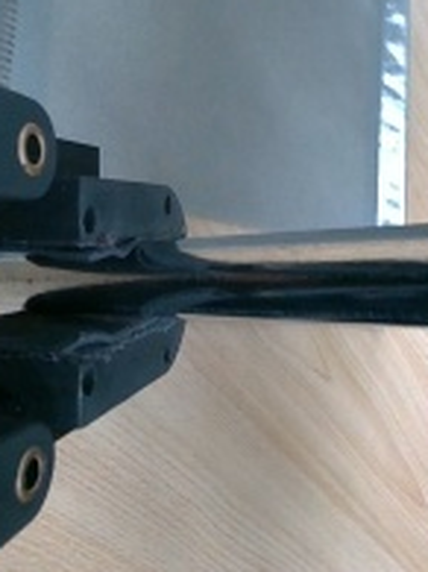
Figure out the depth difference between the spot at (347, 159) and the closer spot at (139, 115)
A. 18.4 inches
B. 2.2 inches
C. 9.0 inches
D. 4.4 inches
D
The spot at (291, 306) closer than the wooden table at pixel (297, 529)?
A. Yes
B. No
A
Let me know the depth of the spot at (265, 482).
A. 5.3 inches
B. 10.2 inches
B
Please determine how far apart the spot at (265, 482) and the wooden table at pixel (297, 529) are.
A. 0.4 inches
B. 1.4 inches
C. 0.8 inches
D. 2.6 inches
B
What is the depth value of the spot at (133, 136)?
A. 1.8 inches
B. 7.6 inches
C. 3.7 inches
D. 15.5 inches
B
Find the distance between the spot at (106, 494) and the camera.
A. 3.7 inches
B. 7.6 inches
B
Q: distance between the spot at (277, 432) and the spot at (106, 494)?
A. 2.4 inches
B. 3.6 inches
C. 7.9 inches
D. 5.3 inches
B
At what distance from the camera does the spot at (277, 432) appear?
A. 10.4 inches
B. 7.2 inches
A
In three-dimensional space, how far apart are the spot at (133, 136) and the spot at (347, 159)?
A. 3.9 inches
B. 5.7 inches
B
